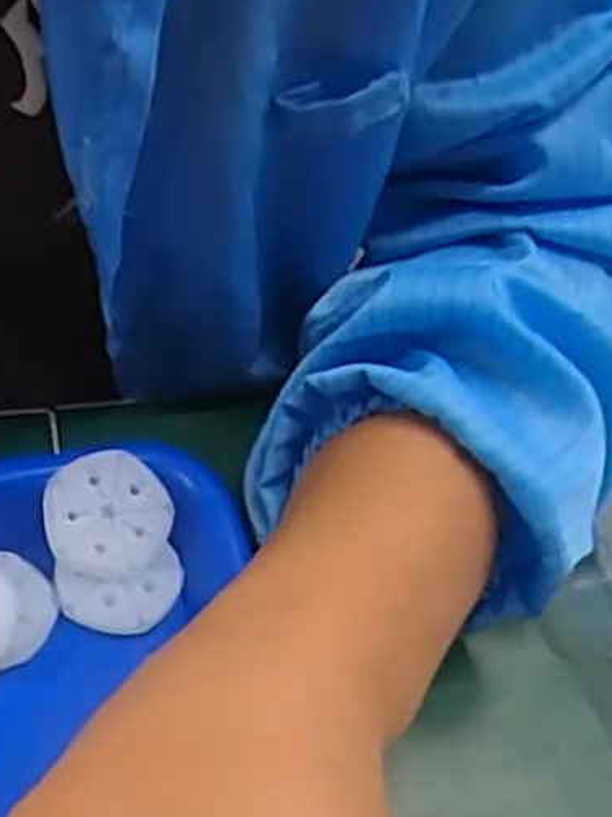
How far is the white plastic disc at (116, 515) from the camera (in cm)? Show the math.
Edges: (43, 513), (174, 513)
Actual size ~ 4.0 cm
Apparent size = 174 - 43 = 131 px
Focal length ~ 1060 px
Depth = focal length * actual size / apparent size = 1060 * 4.0 / 131 = 32.4 cm
